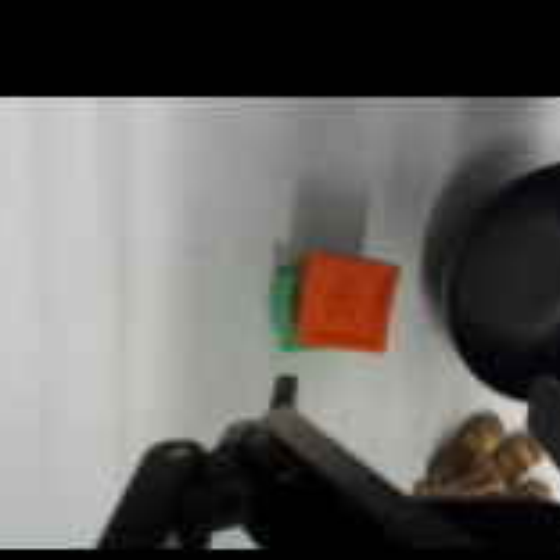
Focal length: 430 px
The linkage at pixel <486, 457> has a depth from the camera of 35.5 cm.
Seen from the camera, pixel <105, 292> lies at a depth of 35.9 cm.
distance from the red cube at pixel <350, 303> to the green cube at pixel <285, 310> is roughly 6.1 cm
